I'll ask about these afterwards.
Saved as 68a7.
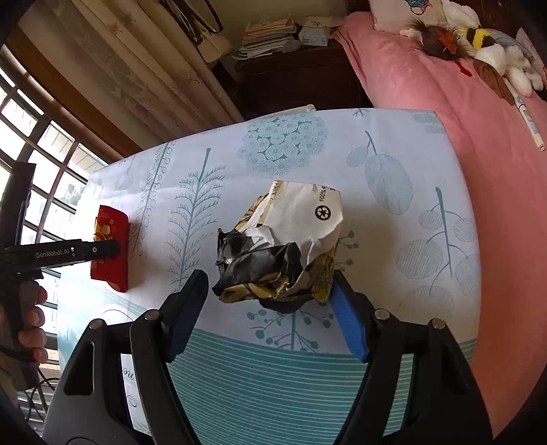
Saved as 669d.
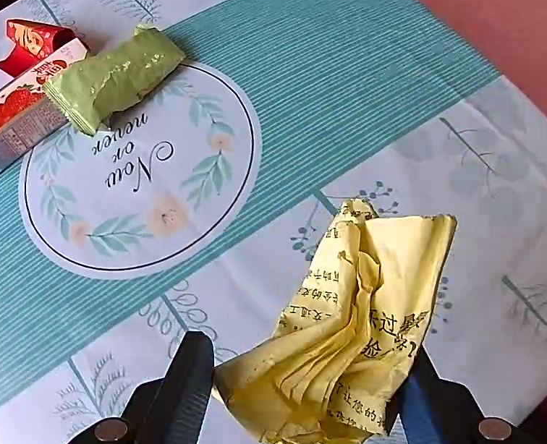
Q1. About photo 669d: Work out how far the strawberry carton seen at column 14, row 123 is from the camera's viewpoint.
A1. About 0.305 m.

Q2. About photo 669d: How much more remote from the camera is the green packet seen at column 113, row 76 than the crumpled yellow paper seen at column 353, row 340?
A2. About 0.229 m.

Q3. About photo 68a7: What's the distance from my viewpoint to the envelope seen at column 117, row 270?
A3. About 0.176 m.

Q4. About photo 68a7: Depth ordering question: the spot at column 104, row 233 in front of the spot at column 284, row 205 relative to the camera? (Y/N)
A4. N.

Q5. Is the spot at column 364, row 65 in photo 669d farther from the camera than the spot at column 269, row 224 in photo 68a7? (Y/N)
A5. Y.

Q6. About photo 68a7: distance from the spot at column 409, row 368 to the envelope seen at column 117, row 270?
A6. About 0.270 m.

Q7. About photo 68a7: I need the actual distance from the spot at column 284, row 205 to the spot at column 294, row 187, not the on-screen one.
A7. About 0.013 m.

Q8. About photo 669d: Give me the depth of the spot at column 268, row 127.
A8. About 0.336 m.

